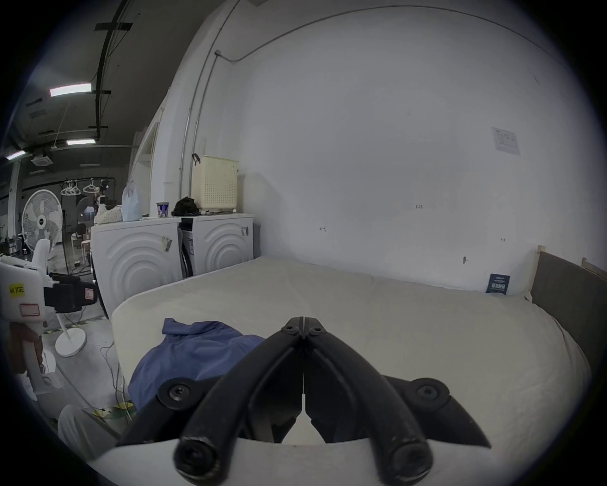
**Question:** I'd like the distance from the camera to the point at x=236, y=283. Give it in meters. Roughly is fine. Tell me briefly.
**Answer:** In this image, the depth of the point at x=236, y=283 is roughly 0.9 m.

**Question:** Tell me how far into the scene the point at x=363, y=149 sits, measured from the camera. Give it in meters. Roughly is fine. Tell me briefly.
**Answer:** The distance from the camera to the point at x=363, y=149 is 1.1 m.

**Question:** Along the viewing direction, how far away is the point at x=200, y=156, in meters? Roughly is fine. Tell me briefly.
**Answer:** From the viewpoint of this photo, the point at x=200, y=156 is 1.7 m away.

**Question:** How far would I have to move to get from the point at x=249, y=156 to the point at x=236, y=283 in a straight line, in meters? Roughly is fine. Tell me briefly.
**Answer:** Measured in 3D, the distance from the point at x=249, y=156 to the point at x=236, y=283 is 1.3 m.

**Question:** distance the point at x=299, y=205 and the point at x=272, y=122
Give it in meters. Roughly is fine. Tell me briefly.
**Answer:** The point at x=299, y=205 and the point at x=272, y=122 are 0.9 m apart.

